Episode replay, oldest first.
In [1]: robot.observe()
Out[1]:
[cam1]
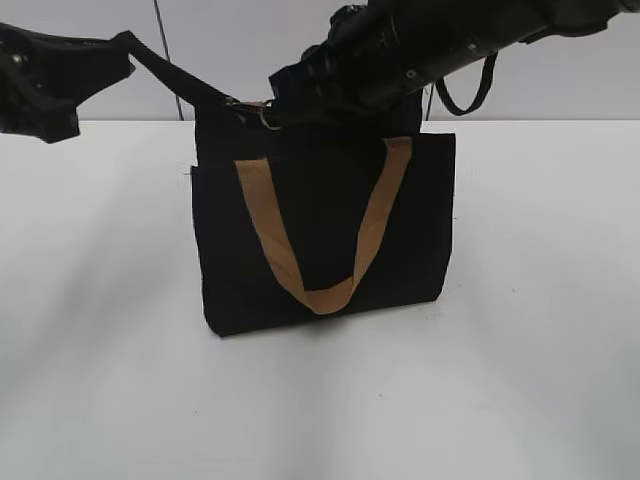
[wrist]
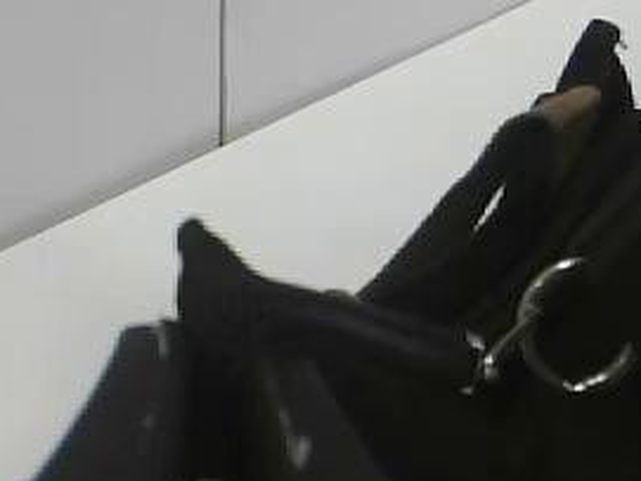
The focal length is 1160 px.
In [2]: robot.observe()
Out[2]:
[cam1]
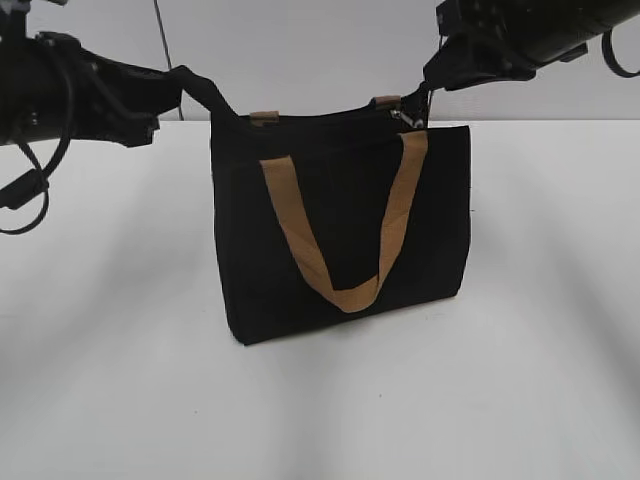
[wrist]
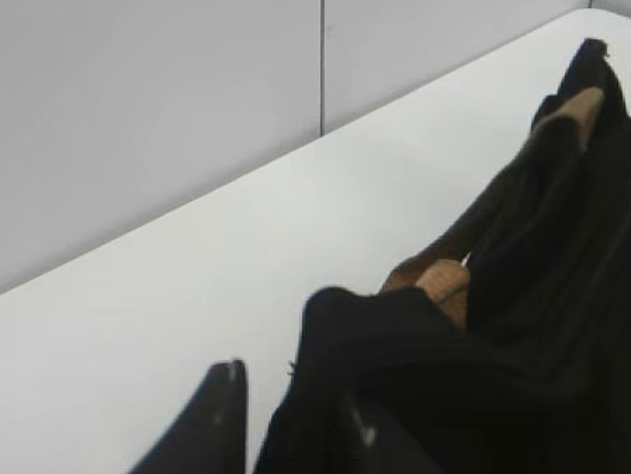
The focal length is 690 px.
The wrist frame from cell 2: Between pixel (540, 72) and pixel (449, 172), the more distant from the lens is pixel (540, 72).
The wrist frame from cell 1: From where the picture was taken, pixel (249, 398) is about 10.1 cm away.
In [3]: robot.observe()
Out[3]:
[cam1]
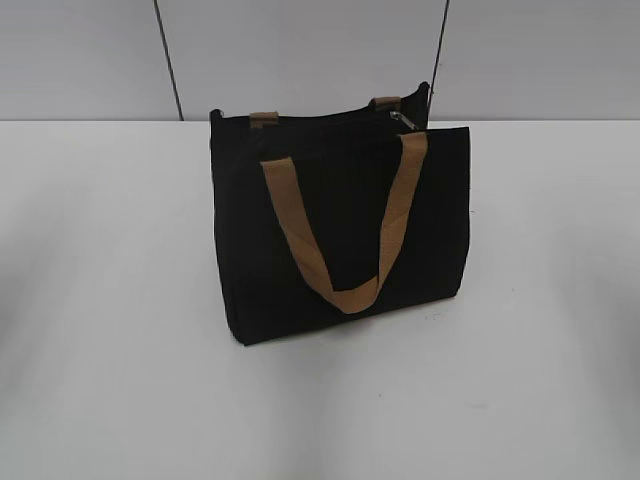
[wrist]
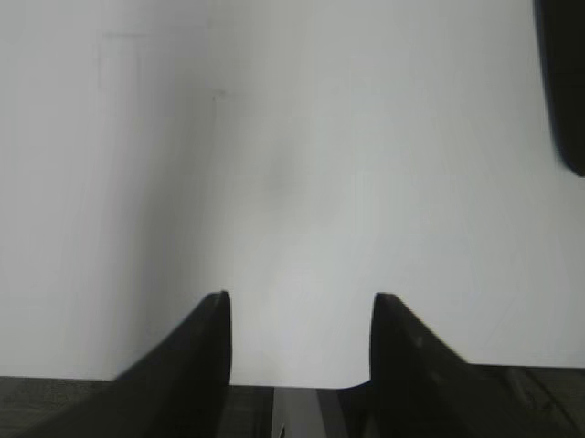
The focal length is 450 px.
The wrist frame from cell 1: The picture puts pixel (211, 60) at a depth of 61.0 cm.
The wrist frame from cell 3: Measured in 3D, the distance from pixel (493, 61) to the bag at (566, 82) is 4.9 cm.
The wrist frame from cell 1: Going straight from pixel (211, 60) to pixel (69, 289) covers 15.0 cm.
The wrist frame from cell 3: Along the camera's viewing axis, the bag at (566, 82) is 29.9 cm out.
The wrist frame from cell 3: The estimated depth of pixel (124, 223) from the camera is 32.2 cm.
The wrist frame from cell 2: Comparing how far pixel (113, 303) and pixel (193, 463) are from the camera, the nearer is pixel (193, 463).
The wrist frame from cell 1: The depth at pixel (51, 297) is 53.5 cm.
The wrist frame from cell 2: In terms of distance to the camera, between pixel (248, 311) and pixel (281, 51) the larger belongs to pixel (281, 51).
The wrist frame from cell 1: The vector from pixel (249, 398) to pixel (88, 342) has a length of 42.5 cm.
